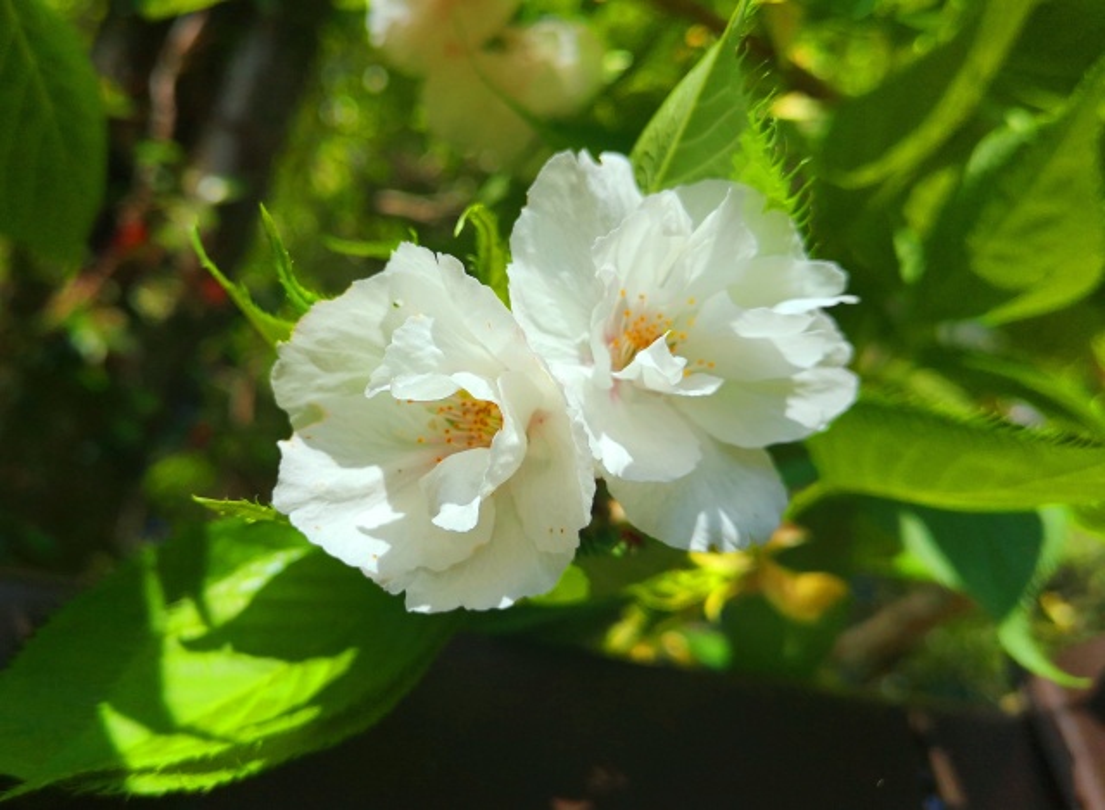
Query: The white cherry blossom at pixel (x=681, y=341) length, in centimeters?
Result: 4.7 cm
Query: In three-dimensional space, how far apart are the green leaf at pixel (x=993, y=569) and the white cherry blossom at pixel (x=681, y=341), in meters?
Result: 0.067 m
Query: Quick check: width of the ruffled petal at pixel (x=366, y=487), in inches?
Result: 0.8 in
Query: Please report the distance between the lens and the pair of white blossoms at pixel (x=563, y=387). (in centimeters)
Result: 15.9 cm
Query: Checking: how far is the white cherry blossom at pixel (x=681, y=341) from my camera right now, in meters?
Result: 0.173 m
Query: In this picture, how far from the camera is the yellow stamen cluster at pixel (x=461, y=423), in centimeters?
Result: 17.4 cm
